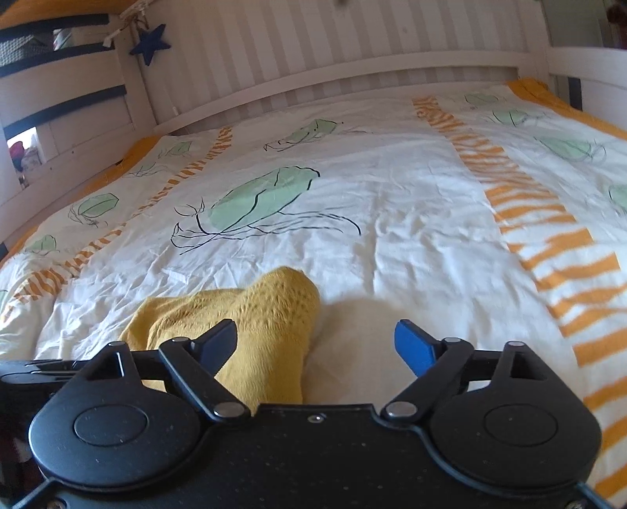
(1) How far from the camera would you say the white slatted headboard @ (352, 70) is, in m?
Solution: I'd say 0.975 m.
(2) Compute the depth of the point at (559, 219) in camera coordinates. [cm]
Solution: I'd estimate 22.3 cm.
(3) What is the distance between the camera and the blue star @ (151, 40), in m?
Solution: Roughly 0.967 m from the viewpoint.
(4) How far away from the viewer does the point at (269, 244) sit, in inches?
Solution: The camera is 14.2 in from the point at (269, 244).
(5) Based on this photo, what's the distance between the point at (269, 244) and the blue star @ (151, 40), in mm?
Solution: Approximately 1432 mm.
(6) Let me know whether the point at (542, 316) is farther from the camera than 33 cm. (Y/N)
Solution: N
